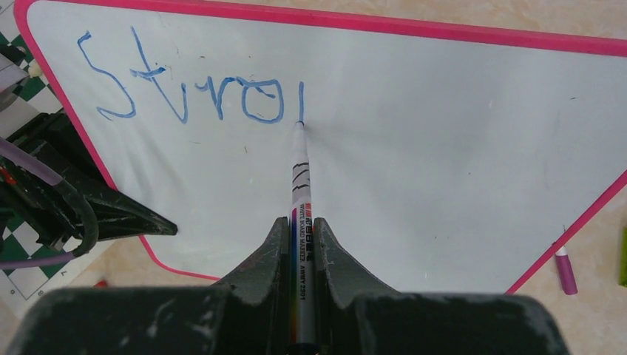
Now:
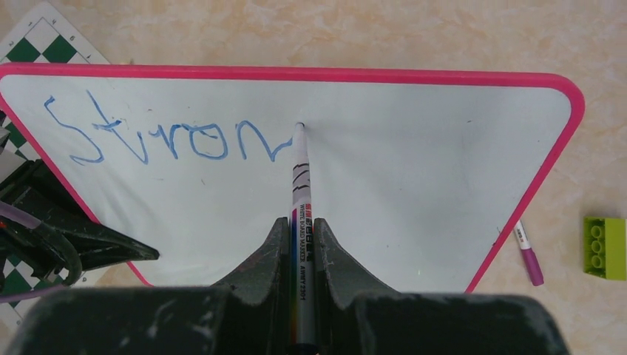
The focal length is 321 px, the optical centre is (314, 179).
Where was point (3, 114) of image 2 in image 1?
[23, 52]
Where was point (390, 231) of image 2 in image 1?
[444, 222]
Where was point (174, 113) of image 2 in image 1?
[231, 63]
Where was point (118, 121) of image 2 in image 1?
[162, 69]
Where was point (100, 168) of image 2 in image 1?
[129, 124]
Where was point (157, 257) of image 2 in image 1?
[175, 232]
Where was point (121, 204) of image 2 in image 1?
[145, 169]
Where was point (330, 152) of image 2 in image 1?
[402, 125]
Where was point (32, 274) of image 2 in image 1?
[38, 240]
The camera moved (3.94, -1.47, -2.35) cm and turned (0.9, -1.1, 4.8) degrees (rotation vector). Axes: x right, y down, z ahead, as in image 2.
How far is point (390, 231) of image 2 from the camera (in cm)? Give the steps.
Same point in image 1: (444, 222)
Lens distortion: small
With the camera's turn undone = (444, 222) rotated by (-0.9, 1.1, -4.8) degrees = (455, 216)
Parallax in x = 455 - 390 = 65 px
Pixels from centre = 455 - 314 = 141 px
Depth = (focal length * move right - pixels from centre * move ahead) / parallax = (321 * 3.94 - 141 * (-2.35)) / 65 = (1264.74 - (-331.35)) / 65 = 1596.09 / 65 = 24.6 cm
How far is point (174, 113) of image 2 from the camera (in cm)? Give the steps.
Same point in image 1: (231, 63)
Lens distortion: small
With the camera's turn undone = (231, 63) rotated by (-0.9, 1.1, -4.8) degrees = (229, 76)
Parallax in x = 229 - 174 = 55 px
Pixels from centre = 229 - 314 = -85 px
Depth = (focal length * move right - pixels from centre * move ahead) / parallax = (321 * 3.94 - (-85) * (-2.35)) / 55 = (1264.74 - 199.75) / 55 = 1064.99 / 55 = 19.4 cm
